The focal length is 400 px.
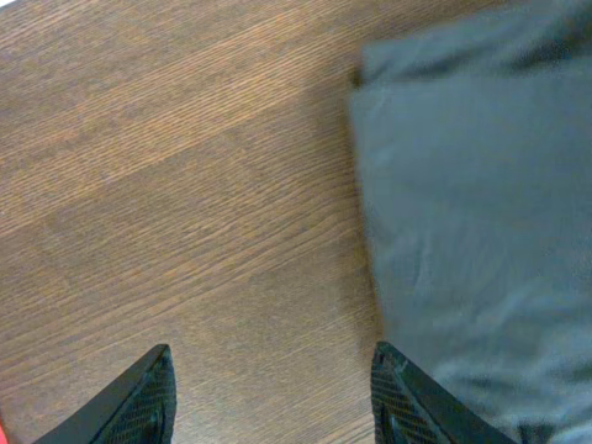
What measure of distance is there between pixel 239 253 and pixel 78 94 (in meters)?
0.164

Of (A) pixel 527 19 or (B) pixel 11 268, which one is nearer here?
(B) pixel 11 268

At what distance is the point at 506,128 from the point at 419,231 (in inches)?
3.85

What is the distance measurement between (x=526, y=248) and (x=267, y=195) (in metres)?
0.191

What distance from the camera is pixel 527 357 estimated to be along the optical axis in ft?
0.960

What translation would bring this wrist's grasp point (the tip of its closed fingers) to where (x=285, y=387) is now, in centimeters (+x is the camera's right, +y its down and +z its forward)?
(-0.2, 8.7, 19.6)

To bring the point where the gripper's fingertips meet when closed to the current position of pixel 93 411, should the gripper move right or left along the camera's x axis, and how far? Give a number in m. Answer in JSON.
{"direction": "left", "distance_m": 0.027}

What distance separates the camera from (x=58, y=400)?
27.6 centimetres

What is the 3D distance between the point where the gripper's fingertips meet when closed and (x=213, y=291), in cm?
20.1

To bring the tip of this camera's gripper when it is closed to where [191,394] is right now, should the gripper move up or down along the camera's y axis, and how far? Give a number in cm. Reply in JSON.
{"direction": "down", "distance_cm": 9.1}

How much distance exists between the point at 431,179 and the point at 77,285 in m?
0.266

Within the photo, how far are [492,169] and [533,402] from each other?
0.170 m

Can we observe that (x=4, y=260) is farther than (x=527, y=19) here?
No

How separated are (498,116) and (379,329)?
178mm

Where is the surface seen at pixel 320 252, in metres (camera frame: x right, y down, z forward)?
(0.017, 0.022, 0.295)

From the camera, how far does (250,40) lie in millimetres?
292

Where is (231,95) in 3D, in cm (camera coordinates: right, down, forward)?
(-4.8, -9.2, 29.0)

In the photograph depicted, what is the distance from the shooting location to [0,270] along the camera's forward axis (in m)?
0.273

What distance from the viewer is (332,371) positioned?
295 mm

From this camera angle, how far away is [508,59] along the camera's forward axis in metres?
0.300

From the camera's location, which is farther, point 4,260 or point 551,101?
point 551,101

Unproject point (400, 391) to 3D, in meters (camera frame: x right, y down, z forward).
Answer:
(0.019, 0.031, 0.074)

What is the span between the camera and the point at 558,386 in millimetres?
293

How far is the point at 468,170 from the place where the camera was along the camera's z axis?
295mm

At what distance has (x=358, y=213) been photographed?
0.298 m
